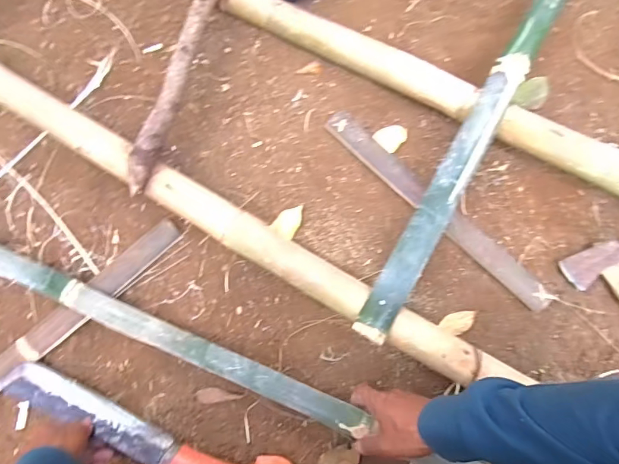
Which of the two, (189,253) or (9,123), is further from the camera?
(9,123)

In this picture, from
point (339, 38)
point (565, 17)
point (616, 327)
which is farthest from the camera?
point (565, 17)

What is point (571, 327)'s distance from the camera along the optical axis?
0.592 metres

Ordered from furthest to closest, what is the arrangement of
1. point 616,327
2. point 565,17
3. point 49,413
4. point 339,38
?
point 565,17 → point 339,38 → point 616,327 → point 49,413

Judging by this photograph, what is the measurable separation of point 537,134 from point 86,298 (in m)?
0.659

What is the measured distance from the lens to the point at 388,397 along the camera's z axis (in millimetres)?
480

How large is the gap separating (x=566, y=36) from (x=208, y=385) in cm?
77.8

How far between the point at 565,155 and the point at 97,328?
27.21 inches

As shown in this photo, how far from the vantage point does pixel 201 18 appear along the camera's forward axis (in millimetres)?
660

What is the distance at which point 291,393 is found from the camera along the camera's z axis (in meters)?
0.532

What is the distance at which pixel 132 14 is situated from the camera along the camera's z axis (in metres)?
0.764

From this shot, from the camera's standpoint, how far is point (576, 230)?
0.650 meters

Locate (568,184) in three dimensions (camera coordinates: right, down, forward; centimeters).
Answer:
(39.0, -7.0, 67.5)

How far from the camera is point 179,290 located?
0.615 metres

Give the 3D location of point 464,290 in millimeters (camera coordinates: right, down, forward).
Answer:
(216, 84, 613)

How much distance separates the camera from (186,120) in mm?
715

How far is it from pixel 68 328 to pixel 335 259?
0.380 metres

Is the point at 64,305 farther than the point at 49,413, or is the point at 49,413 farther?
the point at 64,305

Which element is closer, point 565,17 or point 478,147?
point 478,147

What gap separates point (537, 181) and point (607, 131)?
5.33 inches

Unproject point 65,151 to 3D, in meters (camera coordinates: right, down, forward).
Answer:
(-0.389, -0.126, 0.697)

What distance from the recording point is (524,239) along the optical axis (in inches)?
25.31

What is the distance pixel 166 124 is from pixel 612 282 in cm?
65.1
